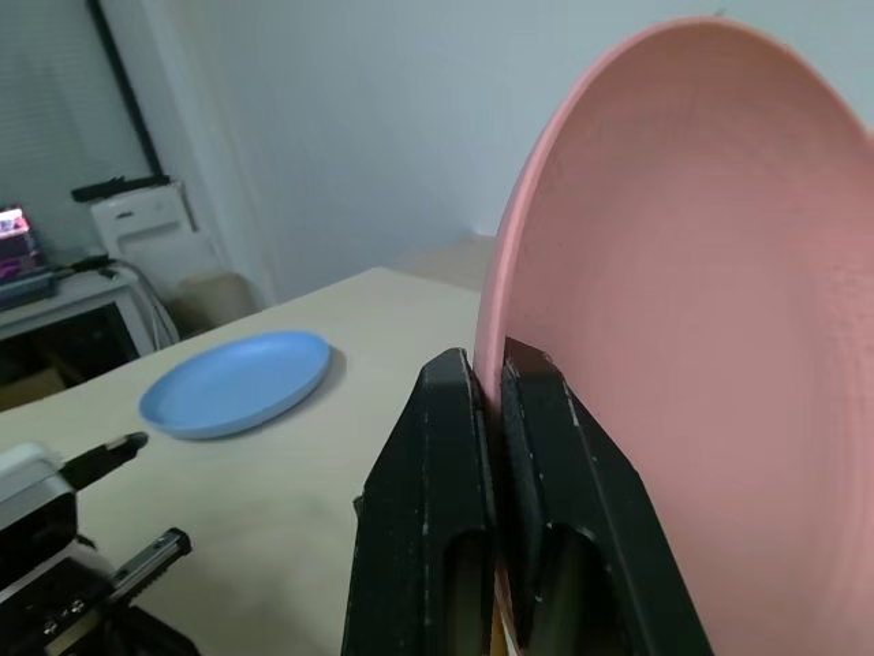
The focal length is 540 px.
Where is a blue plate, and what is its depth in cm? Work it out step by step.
Position in the image: (180, 406)
Opposite edges: (143, 417), (329, 355)
Size in the image = sqrt((329 - 143)^2 + (417 - 355)^2) = 196 px
Real size: about 18.8 cm
Depth = focal length * real size / size in the image = 540 * 18.8 / 196 = 51.8 cm
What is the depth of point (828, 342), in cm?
17.0
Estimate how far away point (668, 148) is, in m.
0.134
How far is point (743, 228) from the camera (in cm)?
15.5
